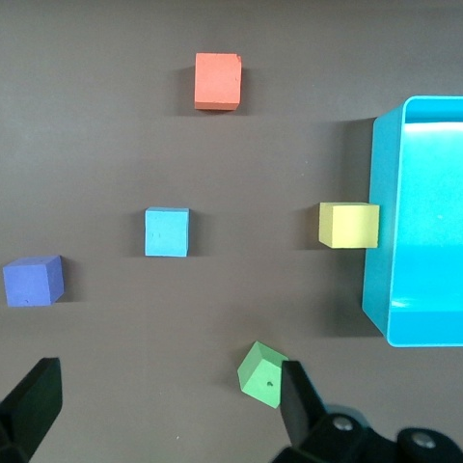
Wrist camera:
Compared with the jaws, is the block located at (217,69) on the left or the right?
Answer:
right
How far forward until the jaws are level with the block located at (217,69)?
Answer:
34.3 centimetres
